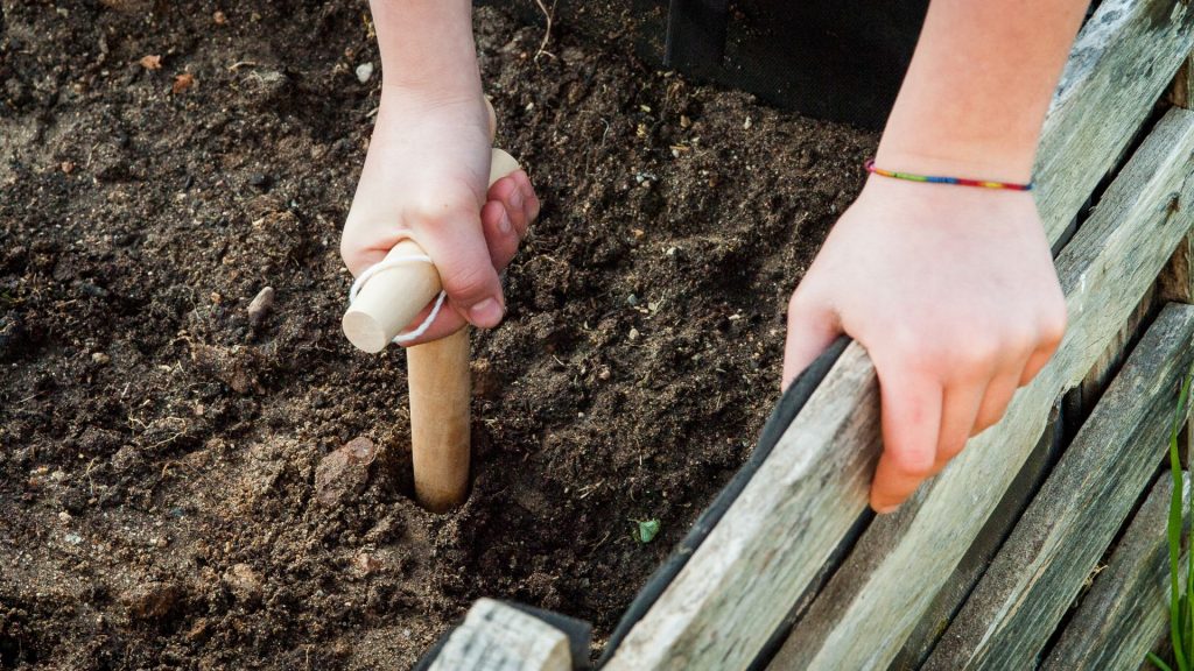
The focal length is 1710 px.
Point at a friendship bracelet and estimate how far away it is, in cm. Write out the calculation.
Pixel: (946, 179)
Edge pixels: (866, 170), (1032, 189)
Apparent span = √((1032 − 866)² + (189 − 170)²) = 167 px
Physical span ≈ 5.1 cm
Distance = focal length × physical span / apparent span = 1710 × 5.1 / 167 = 52.2 cm
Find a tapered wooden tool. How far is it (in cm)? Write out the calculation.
Pixel: (425, 365)
Edge pixels: (409, 242), (442, 511)
Apparent span = √((442 − 409)² + (511 − 242)²) = 271 px
Physical span ≈ 10.4 cm
Distance = focal length × physical span / apparent span = 1710 × 10.4 / 271 = 65.6 cm
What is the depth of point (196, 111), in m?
0.886
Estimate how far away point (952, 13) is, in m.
0.491
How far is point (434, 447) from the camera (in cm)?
68.9
